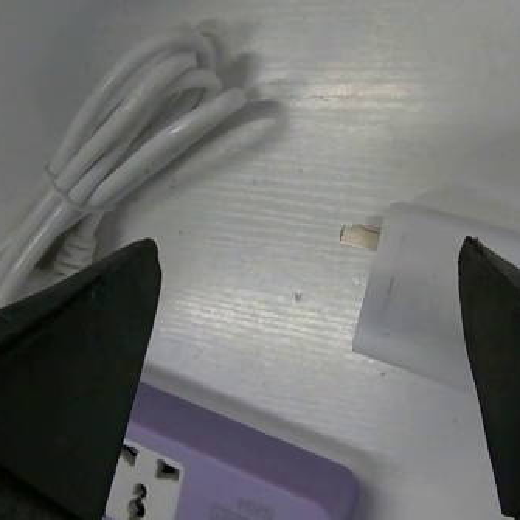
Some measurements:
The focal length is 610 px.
Q: lateral offset of the purple power strip from the end effector's fingertips. [millimeters] Just the number. Count left as positive.
Answer: 27
Tell me the distance from the viewpoint to the purple power strip. [millimeters] Just the number.
Answer: 223
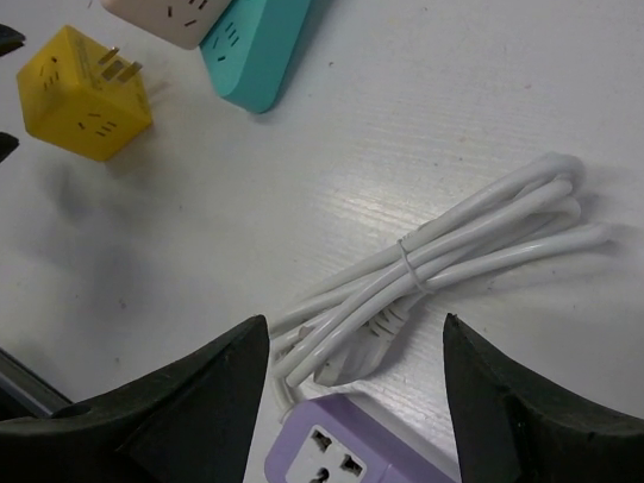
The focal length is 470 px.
Q: lateral offset of the teal adapter from the end effector's fingertips. [millimeters] Just the number. Count left as positive.
Answer: 68
Tell me the distance from the viewpoint to the teal adapter. [millimeters] Just the number.
Answer: 274
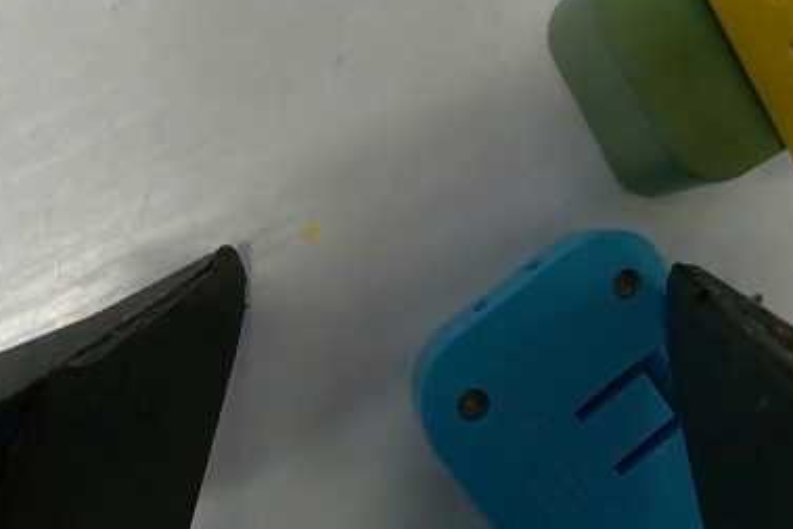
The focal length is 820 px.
Q: lateral offset of the blue plug from the end effector's fingertips. [millimeters] Just the number. Positive means left.
Answer: -17
Tell me the distance from the viewpoint to the blue plug. [millimeters] Just the number.
Answer: 144
